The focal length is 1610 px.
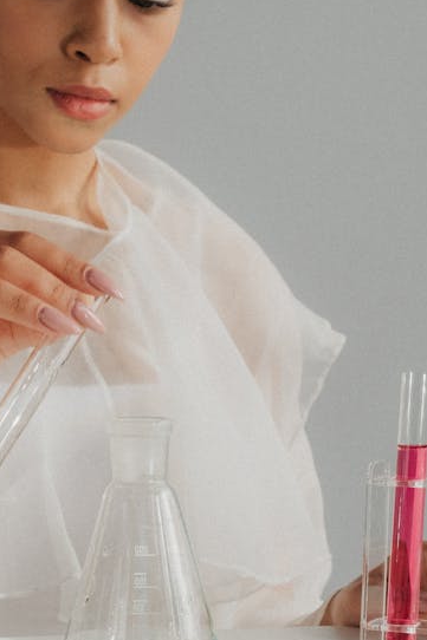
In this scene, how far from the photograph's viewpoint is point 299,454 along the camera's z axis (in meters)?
1.67

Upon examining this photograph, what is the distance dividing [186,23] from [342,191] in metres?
0.24

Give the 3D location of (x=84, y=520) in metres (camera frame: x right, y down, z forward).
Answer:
(-0.12, 0.19, 1.54)

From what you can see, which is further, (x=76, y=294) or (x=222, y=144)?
(x=222, y=144)

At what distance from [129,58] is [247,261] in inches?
9.8

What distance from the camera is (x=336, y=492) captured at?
167cm

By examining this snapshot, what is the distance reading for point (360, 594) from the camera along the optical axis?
128 cm

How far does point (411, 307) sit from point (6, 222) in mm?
462

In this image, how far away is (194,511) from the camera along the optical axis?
1594 mm

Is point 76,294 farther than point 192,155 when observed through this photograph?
No

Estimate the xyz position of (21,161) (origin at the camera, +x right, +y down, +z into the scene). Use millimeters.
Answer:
(-184, -152, 1547)

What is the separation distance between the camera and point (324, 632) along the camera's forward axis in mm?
1260

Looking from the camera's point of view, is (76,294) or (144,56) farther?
(144,56)

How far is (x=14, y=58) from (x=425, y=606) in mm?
640

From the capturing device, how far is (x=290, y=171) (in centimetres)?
166

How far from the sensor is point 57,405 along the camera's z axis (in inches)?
60.8

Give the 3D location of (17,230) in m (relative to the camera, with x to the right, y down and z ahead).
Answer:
(-0.17, -0.08, 1.43)

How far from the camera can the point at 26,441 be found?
1533 millimetres

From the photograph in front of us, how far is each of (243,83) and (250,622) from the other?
54 cm

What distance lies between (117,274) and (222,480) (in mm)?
232

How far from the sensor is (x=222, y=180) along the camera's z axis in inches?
64.8
